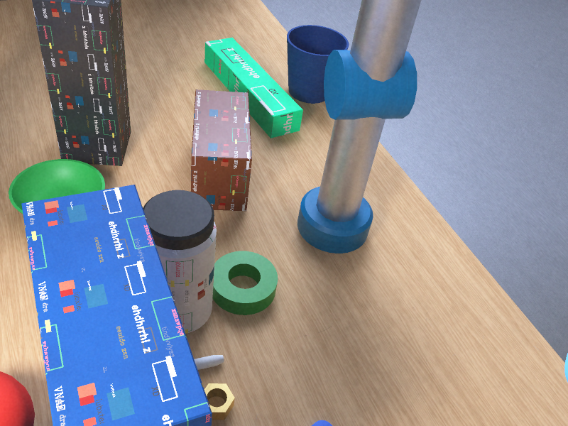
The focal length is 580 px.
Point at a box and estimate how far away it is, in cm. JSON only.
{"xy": [86, 77], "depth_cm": 61.1}
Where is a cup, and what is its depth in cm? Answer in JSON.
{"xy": [309, 64], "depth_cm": 78.9}
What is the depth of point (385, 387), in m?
0.53
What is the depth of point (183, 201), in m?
0.48
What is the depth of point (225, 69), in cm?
83.1
